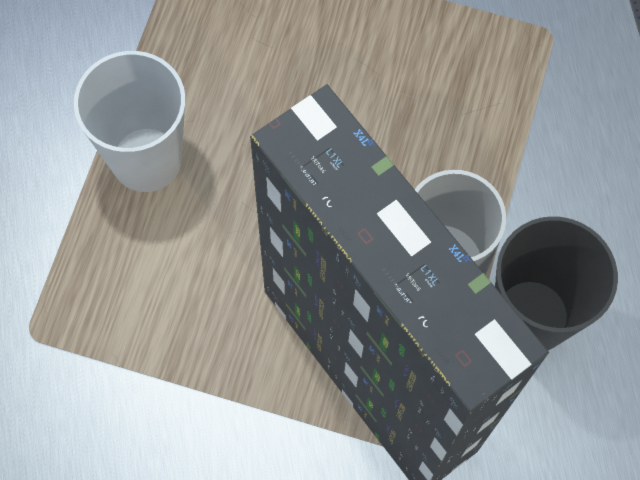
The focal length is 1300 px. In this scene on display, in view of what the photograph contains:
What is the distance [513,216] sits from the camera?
1033 millimetres

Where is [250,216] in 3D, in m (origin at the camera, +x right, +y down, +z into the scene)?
(-0.055, -0.019, 1.028)

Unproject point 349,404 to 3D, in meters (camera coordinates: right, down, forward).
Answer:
(0.022, 0.124, 0.979)

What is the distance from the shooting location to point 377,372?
0.819 metres

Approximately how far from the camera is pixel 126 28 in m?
1.084

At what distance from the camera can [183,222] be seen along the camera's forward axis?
102.6 cm

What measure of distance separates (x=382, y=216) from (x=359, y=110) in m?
0.363

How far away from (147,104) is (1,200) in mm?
141

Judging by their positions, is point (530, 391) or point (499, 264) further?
point (530, 391)

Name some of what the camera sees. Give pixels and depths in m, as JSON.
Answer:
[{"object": "box", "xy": [384, 291], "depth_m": 0.695}]

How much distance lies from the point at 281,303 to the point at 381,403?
13.8cm

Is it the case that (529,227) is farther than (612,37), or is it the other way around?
(612,37)

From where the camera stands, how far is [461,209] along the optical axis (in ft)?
3.227

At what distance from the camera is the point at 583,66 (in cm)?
107.7

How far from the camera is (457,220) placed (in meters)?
1.007

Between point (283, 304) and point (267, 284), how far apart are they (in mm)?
20

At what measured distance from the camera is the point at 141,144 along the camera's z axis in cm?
104.3

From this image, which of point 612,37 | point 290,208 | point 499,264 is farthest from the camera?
point 612,37
